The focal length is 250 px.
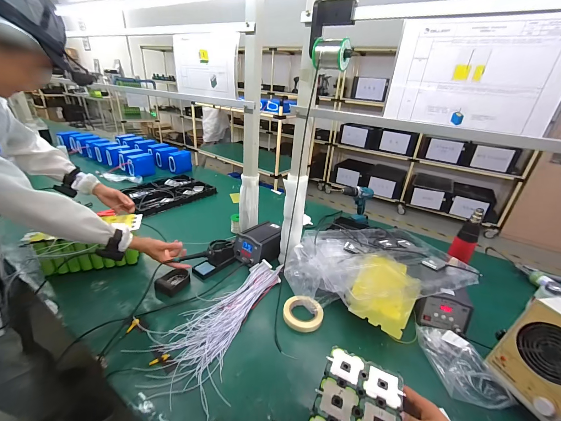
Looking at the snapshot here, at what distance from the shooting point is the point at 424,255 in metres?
0.884

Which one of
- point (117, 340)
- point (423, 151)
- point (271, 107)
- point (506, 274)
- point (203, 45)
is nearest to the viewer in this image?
point (117, 340)

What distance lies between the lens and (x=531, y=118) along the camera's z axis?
0.471 m

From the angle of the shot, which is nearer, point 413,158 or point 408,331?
point 408,331

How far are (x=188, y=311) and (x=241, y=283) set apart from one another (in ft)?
0.621

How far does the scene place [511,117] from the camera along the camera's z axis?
0.487 m

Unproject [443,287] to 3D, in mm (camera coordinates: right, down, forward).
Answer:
(475, 224, 738)

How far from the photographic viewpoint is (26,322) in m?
0.987

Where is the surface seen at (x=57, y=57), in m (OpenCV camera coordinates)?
(-0.568, -0.389, 0.644)

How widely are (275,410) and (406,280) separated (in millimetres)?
503

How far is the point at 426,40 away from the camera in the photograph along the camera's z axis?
51.9cm

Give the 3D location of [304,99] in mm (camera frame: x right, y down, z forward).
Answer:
(68, -316, 723)

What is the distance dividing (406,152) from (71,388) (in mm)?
2957

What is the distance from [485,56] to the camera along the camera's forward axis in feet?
1.575

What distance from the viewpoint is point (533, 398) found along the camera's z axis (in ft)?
1.713

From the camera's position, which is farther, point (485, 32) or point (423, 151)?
point (423, 151)

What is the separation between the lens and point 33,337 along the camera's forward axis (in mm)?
1008

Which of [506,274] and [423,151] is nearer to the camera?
[506,274]

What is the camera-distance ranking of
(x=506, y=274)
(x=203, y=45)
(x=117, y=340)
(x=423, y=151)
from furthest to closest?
(x=423, y=151)
(x=506, y=274)
(x=203, y=45)
(x=117, y=340)

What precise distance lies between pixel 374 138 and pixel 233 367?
261.9 centimetres

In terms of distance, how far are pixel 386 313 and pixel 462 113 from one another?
50.6 centimetres

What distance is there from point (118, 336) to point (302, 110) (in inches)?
30.04

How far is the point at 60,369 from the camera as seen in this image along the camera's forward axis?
1.063 m
